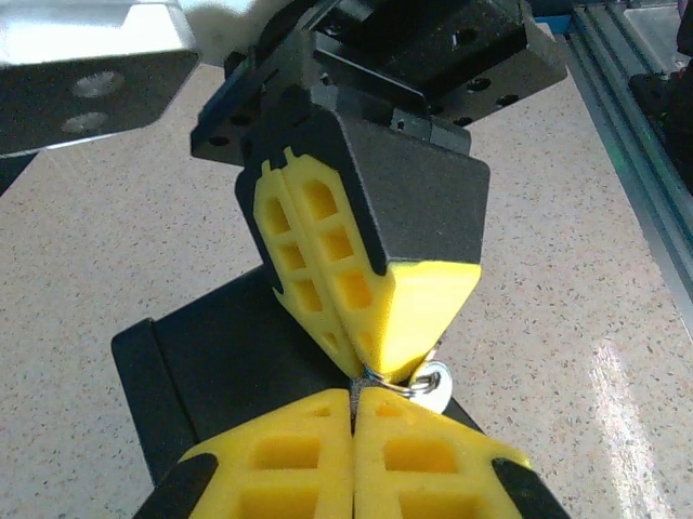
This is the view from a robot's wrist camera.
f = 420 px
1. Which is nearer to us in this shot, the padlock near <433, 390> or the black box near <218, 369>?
the padlock
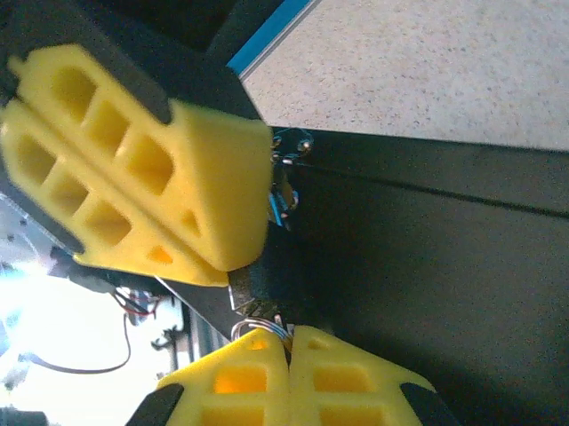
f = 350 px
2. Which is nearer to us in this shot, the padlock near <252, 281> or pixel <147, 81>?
pixel <147, 81>
